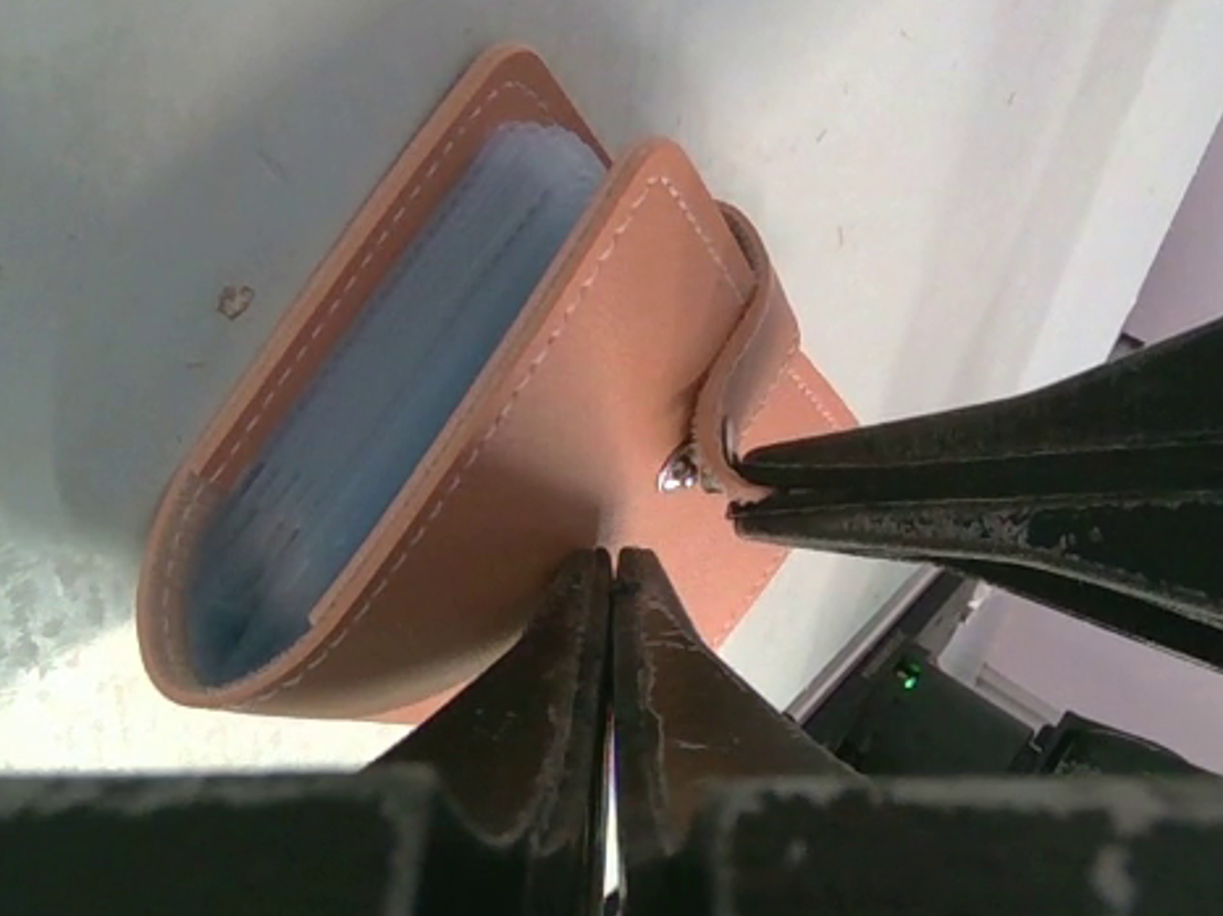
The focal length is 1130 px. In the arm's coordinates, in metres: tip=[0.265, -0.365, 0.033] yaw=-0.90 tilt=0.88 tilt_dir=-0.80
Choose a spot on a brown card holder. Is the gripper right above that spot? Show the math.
Brown card holder: pixel (649, 368)
Spot straight below the gripper: (465, 472)
Gap right in the picture ≈ 0.005 m
Gap up in the picture ≈ 0.033 m
Picture right, in the arm's axes = (cos(yaw), sin(yaw)) = (cos(-0.90), sin(-0.90)) = (0.622, -0.783)
Picture up, in the arm's axes = (-sin(yaw), cos(yaw)) = (0.783, 0.622)
Move = gap right × picture right + gap up × picture up = 0.005 × (0.622, -0.783) + 0.033 × (0.783, 0.622) = (0.029, 0.017) m
New position = tip + move = (0.265, -0.365) + (0.029, 0.017) = (0.294, -0.348) m
Distance to move = √(0.029² + 0.017²) = 0.034 m
Lined up (within 0.02 m)? 0.034 ≥ 0.02, so no
